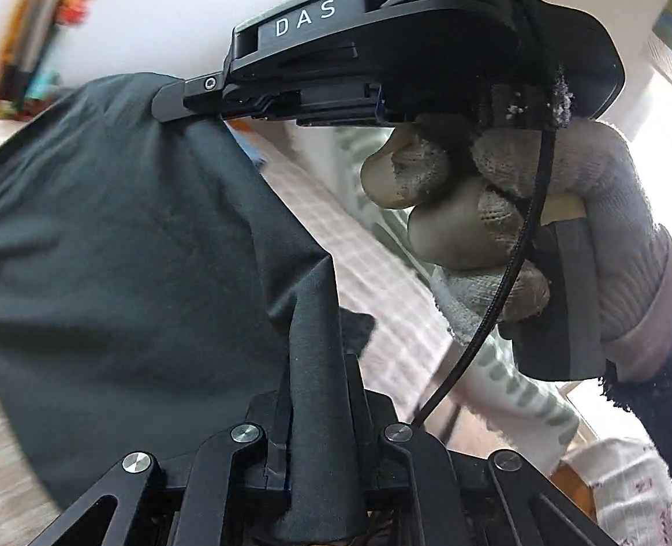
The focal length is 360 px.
1. What's the range from the camera to point column 86, row 232?
1. 286 millimetres 2. 147 millimetres
2.
2. whats closer to the camera point column 510, row 210 or point column 88, row 347
1. point column 88, row 347 2. point column 510, row 210
2.
3. What's the distance from my viewpoint to point column 273, row 480?
1. 63 millimetres 2. 16 millimetres 3. 32 millimetres
1.
4. Let me know the depth of point column 88, row 58.
1. 334 millimetres 2. 1297 millimetres 3. 659 millimetres
1.
5. From where this photo was taken, how far away is point column 277, row 483?
1. 62 millimetres 2. 29 millimetres 3. 13 millimetres 4. 6 millimetres
1.
6. Can you tell if point column 425, row 444 is more than 30 millimetres away from the camera?
1. Yes 2. No
1.
